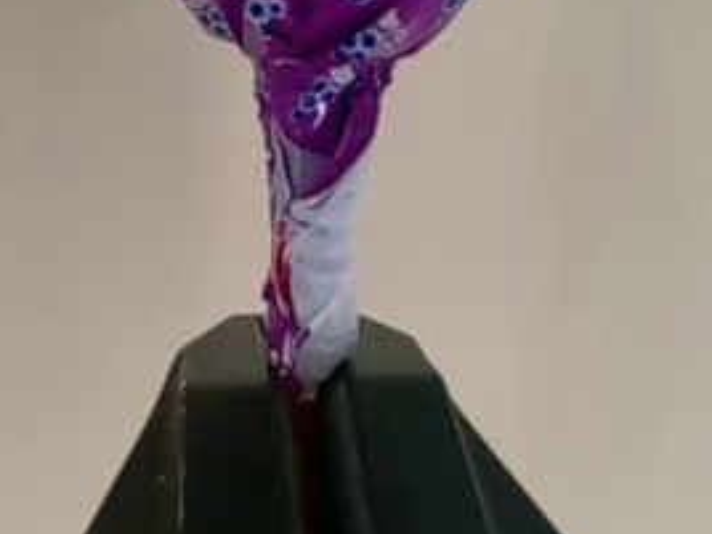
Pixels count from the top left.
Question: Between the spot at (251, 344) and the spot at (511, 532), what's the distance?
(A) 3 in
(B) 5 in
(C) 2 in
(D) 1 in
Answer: D

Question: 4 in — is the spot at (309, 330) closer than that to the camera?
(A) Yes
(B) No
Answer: A

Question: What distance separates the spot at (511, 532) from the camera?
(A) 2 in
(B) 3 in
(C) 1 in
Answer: B

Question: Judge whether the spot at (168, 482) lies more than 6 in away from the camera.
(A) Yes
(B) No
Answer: B

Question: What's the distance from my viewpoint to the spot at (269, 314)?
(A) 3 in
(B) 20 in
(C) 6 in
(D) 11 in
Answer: A

